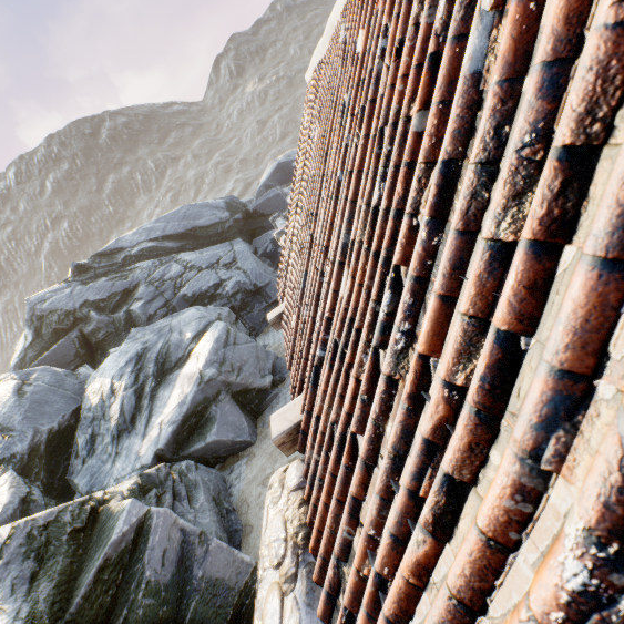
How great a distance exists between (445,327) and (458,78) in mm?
932

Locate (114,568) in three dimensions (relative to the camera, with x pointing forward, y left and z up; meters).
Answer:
(4.62, 2.53, -3.27)

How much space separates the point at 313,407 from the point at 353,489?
4.37ft

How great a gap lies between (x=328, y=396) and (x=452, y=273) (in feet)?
4.77

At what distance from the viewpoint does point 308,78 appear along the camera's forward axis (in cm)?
670

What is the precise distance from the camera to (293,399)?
3.90 meters

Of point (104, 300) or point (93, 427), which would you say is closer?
point (93, 427)

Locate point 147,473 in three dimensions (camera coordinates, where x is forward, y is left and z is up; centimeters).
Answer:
(734, 335, -330)

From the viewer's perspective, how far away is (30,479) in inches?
357

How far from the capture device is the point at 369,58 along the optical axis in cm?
242

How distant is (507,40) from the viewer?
99cm

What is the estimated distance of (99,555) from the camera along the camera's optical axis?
4679 mm

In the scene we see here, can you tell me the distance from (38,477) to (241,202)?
20.0 metres

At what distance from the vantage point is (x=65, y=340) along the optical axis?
16415mm

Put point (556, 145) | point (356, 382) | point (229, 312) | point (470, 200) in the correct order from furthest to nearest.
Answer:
point (229, 312) → point (356, 382) → point (470, 200) → point (556, 145)

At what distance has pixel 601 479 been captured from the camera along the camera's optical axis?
0.59 m

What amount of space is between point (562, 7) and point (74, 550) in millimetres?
6998

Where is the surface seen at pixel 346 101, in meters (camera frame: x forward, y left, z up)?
(3.11, -0.31, 1.87)

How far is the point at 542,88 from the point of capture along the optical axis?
0.85 metres

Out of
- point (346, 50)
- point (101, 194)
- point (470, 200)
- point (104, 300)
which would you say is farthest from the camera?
point (101, 194)

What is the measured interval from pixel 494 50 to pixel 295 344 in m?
3.68

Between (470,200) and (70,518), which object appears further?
(70,518)

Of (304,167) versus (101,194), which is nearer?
(304,167)
